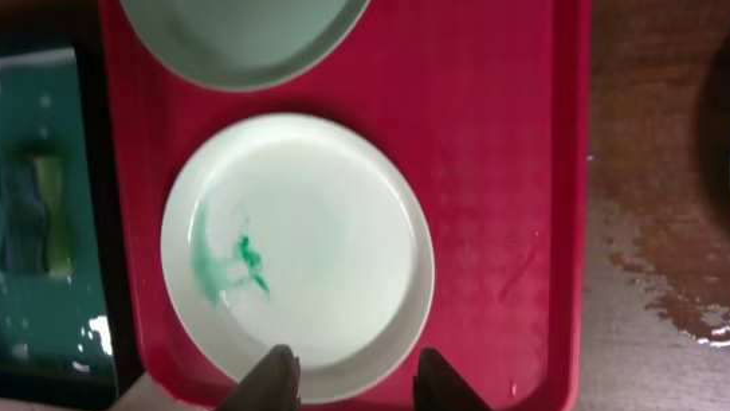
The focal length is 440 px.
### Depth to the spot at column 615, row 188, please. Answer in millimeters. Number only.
247

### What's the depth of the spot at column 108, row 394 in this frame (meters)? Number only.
0.321

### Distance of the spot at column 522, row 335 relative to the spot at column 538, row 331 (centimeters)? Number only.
1.0

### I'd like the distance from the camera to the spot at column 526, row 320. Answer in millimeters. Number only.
265

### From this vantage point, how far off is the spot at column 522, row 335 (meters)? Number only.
0.267

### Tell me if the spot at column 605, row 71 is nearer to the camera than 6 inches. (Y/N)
N

